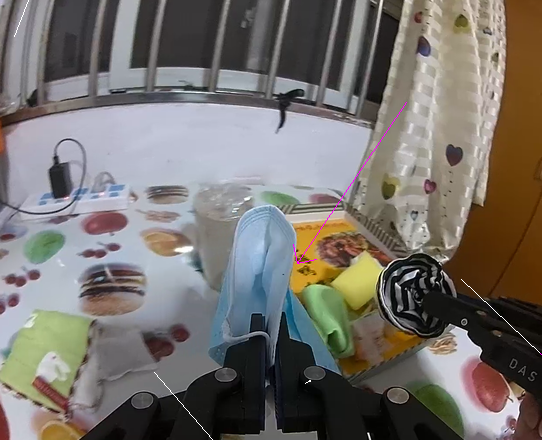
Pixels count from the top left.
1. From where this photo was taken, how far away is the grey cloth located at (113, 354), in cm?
20.3 cm
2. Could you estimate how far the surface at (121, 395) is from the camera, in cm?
17.4 cm
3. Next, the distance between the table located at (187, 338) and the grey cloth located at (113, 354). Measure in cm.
8.2 cm
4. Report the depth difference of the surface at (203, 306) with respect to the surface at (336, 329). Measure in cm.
6.0 cm
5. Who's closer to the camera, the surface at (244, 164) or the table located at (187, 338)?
the table located at (187, 338)
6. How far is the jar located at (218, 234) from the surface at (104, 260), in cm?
19.4 cm
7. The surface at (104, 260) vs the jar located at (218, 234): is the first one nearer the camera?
nope
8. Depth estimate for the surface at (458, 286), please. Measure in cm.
88.3 cm
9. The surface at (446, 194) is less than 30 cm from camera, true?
nope
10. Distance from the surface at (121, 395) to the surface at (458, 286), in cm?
116.1 cm
